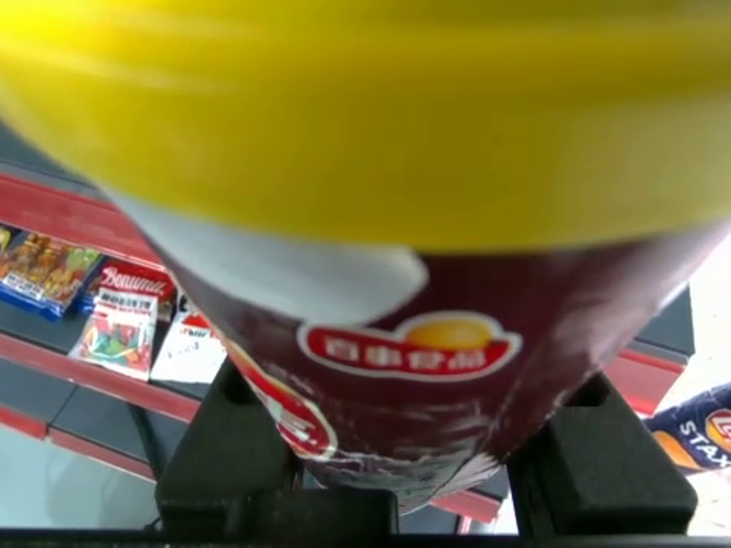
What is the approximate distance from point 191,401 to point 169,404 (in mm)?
42

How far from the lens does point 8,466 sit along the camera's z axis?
1055 millimetres

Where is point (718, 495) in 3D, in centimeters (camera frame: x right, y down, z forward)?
(62.5, 39.4, 90.2)

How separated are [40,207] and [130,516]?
91.4cm

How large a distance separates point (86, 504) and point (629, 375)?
1121mm

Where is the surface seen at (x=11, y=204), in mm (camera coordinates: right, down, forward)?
(-259, -51, 358)

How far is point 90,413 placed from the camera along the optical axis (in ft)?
3.514

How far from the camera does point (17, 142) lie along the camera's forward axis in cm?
37.4

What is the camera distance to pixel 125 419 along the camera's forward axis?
1065 mm

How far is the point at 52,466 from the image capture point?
1058 mm

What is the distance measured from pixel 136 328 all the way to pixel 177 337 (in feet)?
0.214

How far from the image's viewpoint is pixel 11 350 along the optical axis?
746 millimetres

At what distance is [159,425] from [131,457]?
0.267ft

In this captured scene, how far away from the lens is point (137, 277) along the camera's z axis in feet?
2.435

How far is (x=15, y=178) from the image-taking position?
0.350 metres

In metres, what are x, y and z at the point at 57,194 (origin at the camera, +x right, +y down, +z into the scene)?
(-0.215, -0.056, 0.343)

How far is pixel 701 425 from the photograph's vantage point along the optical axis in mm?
460
